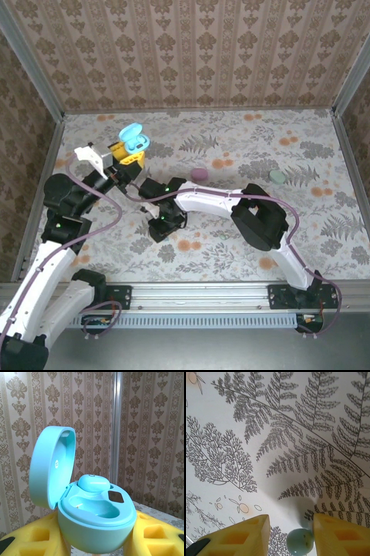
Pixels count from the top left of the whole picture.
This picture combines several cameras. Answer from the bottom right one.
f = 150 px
The straight-line distance between the gripper tips and the small teal earbud at pixel (300,542) is 1.4 centimeters.
